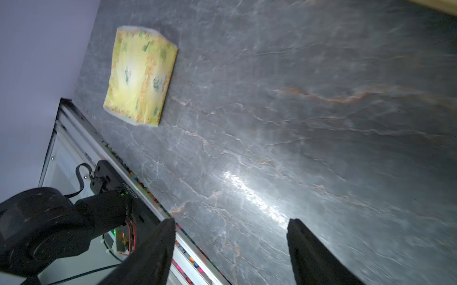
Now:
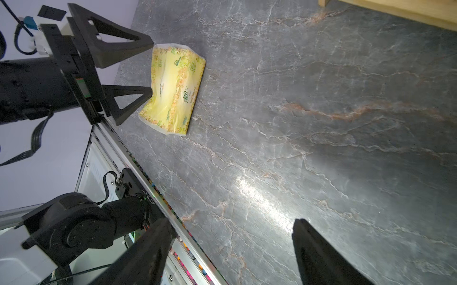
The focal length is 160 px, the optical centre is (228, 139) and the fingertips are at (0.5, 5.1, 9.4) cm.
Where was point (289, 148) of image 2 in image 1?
[287, 133]
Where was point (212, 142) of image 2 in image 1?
[204, 129]
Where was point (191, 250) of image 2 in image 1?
[181, 244]
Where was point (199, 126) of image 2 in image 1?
[189, 112]
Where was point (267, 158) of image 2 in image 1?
[264, 144]
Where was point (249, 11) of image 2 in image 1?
out of view
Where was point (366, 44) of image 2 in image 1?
[367, 26]
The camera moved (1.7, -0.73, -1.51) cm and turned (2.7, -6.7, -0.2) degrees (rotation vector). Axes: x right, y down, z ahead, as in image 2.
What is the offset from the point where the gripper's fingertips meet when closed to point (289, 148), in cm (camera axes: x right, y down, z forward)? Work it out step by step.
In image 1: (287, 133)
Lens distortion: small
Without the rotation = (287, 133) rotated by (-2.7, 6.7, 0.2) degrees = (309, 141)
Parallax in x = 309 - 289 = 20 px
Pixels from centre = 309 - 228 = 81 px
Depth = (focal length * move right - pixels from centre * move ahead) / parallax = (160 * 1.7 - 81 * (-1.51)) / 20 = (272 - (-122.31)) / 20 = 394.31 / 20 = 19.7 cm
Right of the camera = (x - centre x) * depth / focal length = (289 - 228) * 19.7 / 160 = 7.5 cm
Down from the camera = (y - centre y) * depth / focal length = (148 - 139) * 19.7 / 160 = 1.1 cm
Offset = (right, down, depth) - fingertips = (7.5, 1.1, 19.7) - (0.5, 5.1, 9.4) = (7.0, -4.0, 10.3) cm
Between the fingers? no
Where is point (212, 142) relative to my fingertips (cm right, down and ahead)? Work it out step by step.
In image 1: (204, 129)
Lens distortion: small
Without the rotation = (204, 129) rotated by (-2.7, 6.7, 0.2) degrees = (223, 137)
Parallax in x = 223 - 212 = 11 px
Pixels from centre = 223 - 228 = -5 px
Depth = (focal length * move right - pixels from centre * move ahead) / parallax = (160 * 1.7 - (-5) * (-1.51)) / 11 = (272 - 7.55) / 11 = 264.45 / 11 = 24.0 cm
Right of the camera = (x - centre x) * depth / focal length = (212 - 228) * 24.0 / 160 = -2.4 cm
Down from the camera = (y - centre y) * depth / focal length = (142 - 139) * 24.0 / 160 = 0.5 cm
Offset = (right, down, depth) - fingertips = (-2.4, 0.5, 24.0) - (0.5, 5.1, 9.4) = (-2.9, -4.6, 14.6) cm
Between the fingers? no
